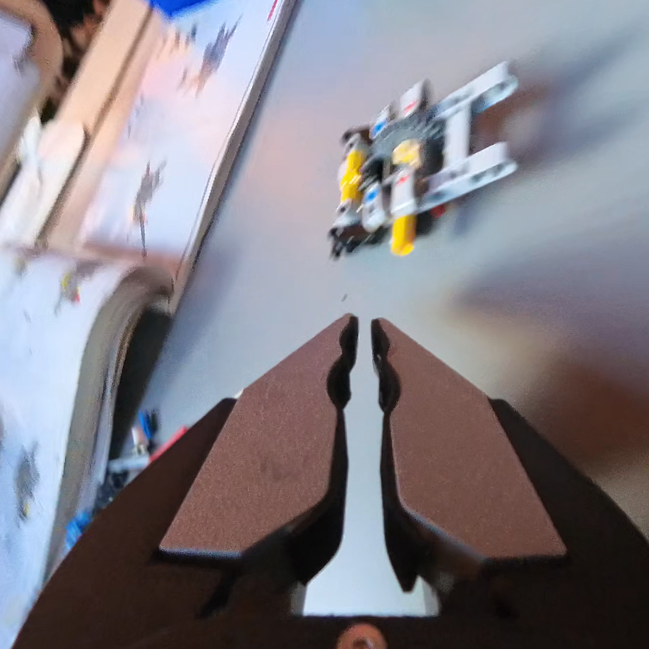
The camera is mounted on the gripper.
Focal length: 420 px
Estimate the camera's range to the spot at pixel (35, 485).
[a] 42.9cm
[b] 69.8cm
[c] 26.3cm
c

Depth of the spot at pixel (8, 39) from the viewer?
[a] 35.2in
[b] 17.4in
b

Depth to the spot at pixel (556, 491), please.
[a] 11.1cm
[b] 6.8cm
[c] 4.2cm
b

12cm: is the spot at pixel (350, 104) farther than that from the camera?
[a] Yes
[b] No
a

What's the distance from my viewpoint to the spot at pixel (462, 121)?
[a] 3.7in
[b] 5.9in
b

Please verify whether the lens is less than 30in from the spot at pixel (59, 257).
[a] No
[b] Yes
b

